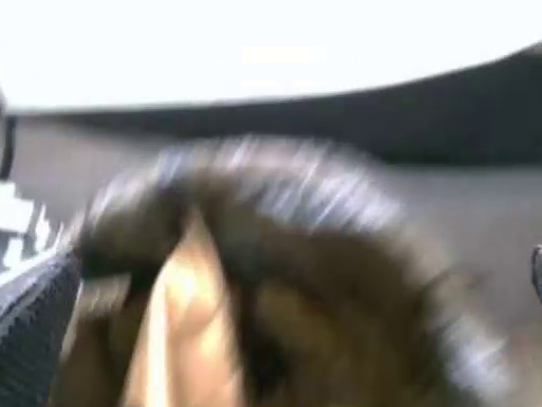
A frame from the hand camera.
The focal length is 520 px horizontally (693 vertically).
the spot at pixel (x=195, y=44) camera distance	63.4 cm
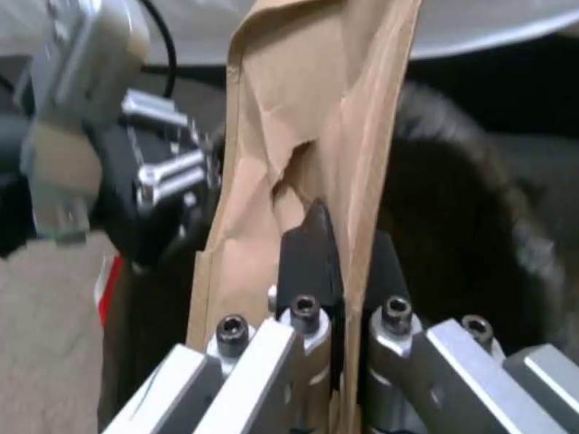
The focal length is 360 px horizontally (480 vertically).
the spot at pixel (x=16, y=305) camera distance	81.6 cm
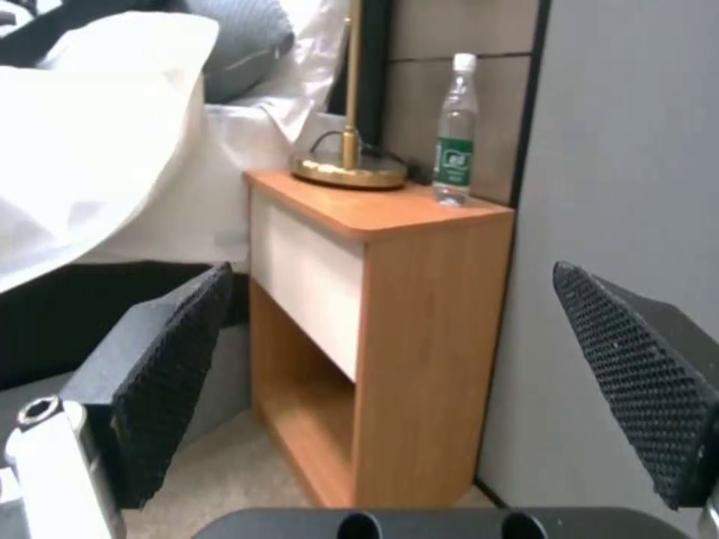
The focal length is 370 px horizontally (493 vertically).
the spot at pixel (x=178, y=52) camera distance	57.4 cm
